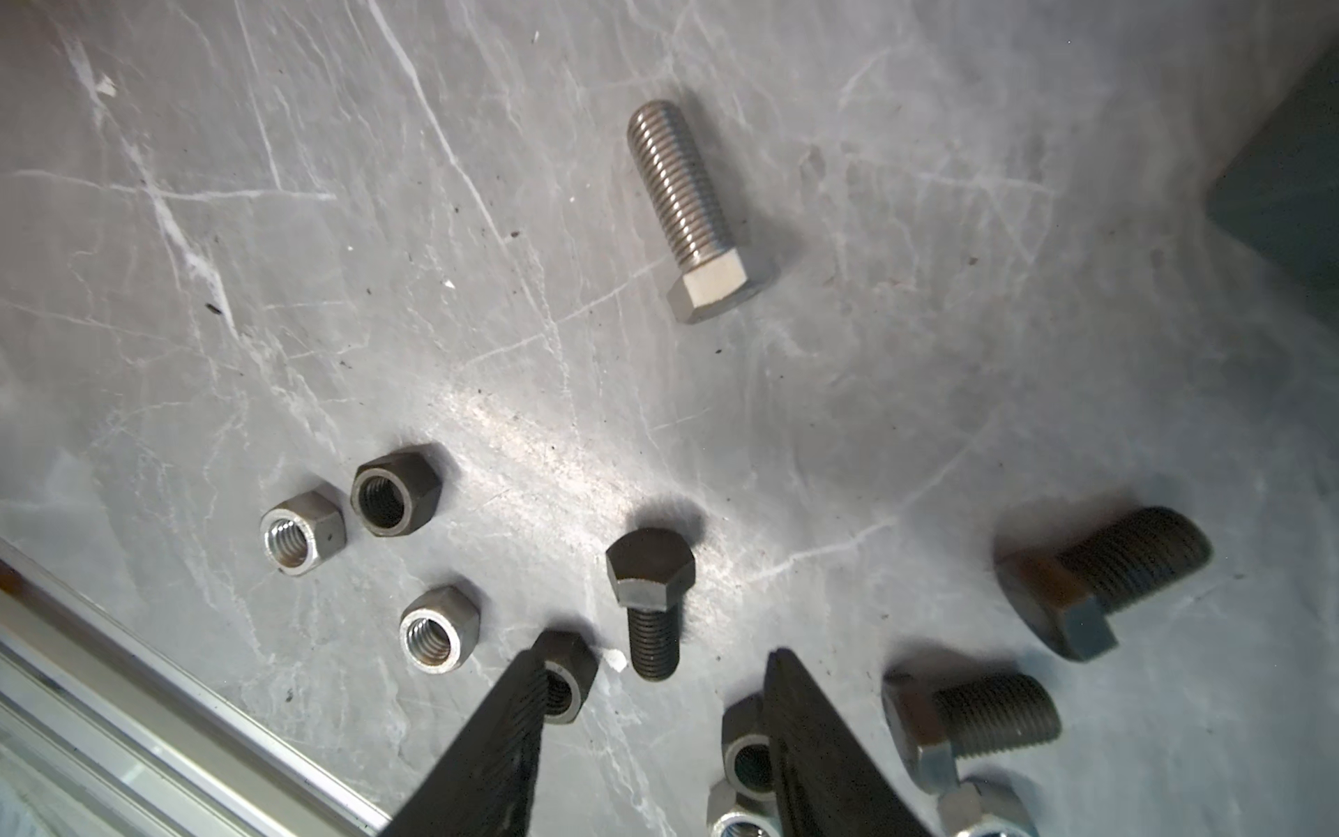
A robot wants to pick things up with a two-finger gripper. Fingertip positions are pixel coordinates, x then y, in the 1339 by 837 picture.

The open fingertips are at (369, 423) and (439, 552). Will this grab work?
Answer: Yes

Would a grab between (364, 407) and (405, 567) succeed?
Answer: Yes

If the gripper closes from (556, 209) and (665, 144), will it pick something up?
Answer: No

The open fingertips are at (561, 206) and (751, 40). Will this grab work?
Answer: Yes

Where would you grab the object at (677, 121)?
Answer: [[629, 250], [756, 169]]

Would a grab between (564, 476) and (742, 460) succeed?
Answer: No

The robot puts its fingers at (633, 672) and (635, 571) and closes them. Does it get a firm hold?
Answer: No

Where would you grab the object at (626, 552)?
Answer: [[653, 640], [674, 465]]

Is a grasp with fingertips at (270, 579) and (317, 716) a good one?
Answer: No

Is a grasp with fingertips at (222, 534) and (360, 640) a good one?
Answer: No

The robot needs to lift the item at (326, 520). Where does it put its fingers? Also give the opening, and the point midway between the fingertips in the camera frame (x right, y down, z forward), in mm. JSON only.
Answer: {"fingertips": [[280, 469], [344, 586]], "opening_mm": 46, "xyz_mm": [-125, 42, 172]}

